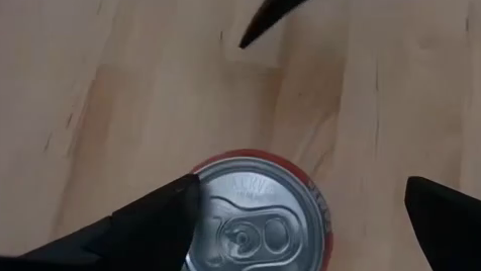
Move the jaws to point at the can: how far each way?
left 1.7 cm / down 2.3 cm
From where this photo was taken, how far away is the can?
approx. 10.8 cm
